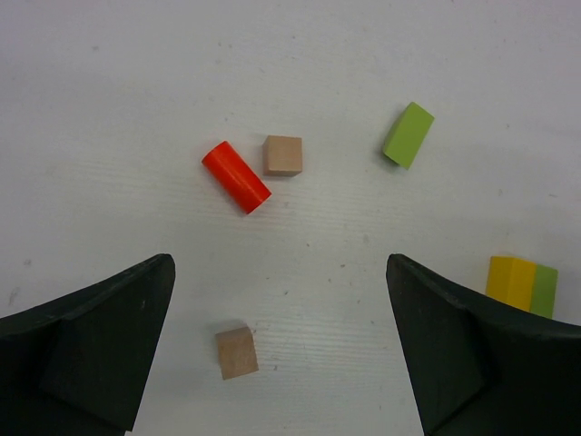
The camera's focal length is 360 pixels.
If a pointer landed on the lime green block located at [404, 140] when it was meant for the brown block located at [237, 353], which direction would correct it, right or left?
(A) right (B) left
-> (B) left
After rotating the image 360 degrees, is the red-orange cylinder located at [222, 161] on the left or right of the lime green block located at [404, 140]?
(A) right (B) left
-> (B) left
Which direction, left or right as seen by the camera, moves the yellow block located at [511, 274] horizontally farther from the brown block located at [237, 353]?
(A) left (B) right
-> (B) right
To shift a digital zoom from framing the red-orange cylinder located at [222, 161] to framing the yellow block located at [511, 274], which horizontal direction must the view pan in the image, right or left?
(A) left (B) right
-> (B) right
